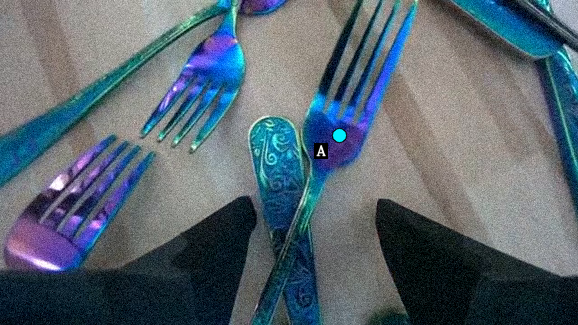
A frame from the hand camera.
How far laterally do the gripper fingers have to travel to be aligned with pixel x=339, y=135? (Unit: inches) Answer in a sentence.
The side offset from the fingertips to pixel x=339, y=135 works out to 0.3 in to the right.
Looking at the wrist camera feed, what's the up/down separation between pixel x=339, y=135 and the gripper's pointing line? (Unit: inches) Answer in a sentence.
In the end effector frame, the vertical misalignment between the approach axis and pixel x=339, y=135 is 1.1 in up.
